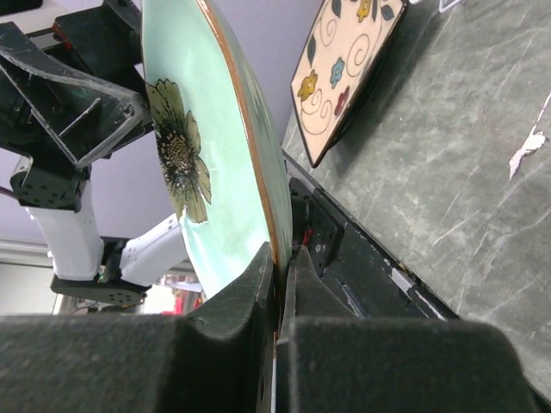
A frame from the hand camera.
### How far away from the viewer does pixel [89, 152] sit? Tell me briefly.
25.9cm or so.

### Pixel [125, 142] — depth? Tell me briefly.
Maybe 28.1cm.

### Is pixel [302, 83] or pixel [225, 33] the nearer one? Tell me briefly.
Pixel [225, 33], it seems.

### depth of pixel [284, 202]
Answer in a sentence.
The depth is 12.3cm.

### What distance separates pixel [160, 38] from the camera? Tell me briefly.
20.9cm, roughly.

